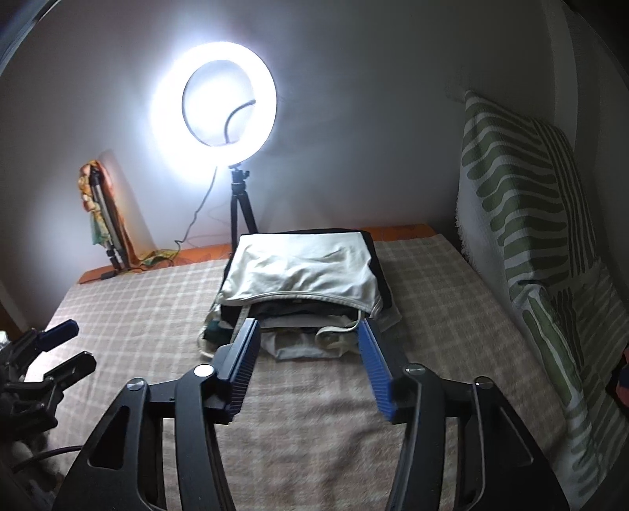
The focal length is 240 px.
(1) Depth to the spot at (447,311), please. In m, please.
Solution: ~0.372 m
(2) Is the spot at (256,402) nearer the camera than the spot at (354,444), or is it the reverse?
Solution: the spot at (354,444)
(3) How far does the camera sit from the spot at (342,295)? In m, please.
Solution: ~0.332 m
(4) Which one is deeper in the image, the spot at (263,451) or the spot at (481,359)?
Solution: the spot at (481,359)
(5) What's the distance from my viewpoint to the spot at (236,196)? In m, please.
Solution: ~0.468 m
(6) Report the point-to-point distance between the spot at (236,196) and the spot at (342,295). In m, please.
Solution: ~0.296 m
